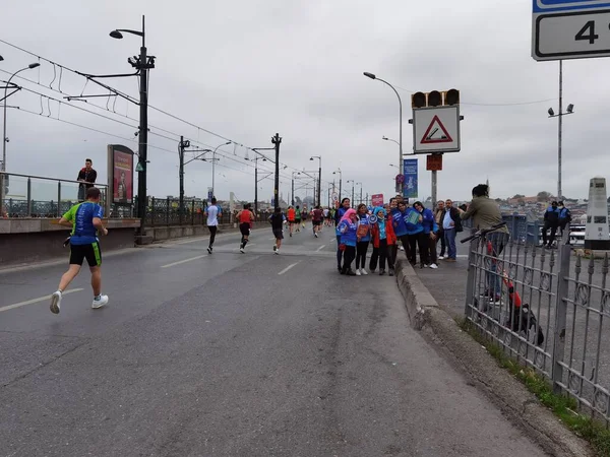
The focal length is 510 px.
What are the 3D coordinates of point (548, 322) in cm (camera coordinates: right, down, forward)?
(190, 73, 400)

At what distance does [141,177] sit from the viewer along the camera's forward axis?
19.7m

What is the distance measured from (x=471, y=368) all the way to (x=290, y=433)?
2046 millimetres

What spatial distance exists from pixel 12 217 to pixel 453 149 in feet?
34.2

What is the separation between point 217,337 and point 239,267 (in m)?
6.74

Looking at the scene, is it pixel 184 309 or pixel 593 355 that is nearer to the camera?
pixel 593 355

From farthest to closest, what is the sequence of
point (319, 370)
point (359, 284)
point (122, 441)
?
point (359, 284), point (319, 370), point (122, 441)

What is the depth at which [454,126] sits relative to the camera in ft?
30.1

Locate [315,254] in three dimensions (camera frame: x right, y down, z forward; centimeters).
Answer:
(35, 85, 1680)

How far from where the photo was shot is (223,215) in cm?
3534

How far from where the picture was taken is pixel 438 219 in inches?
586

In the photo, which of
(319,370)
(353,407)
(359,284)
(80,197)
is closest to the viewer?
(353,407)

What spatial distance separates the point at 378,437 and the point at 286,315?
385 centimetres

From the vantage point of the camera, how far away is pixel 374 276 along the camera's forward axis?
38.5ft

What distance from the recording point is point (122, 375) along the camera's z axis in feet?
15.1

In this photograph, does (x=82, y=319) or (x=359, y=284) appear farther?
(x=359, y=284)

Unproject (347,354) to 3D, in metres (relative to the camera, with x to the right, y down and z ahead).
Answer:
(0.44, 1.32, 5.36)

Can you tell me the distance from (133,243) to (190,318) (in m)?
12.9

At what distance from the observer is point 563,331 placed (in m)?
3.76

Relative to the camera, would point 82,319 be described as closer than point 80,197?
Yes

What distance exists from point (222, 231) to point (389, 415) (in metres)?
29.5

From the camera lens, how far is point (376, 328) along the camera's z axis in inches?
261

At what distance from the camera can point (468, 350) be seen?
5023 mm
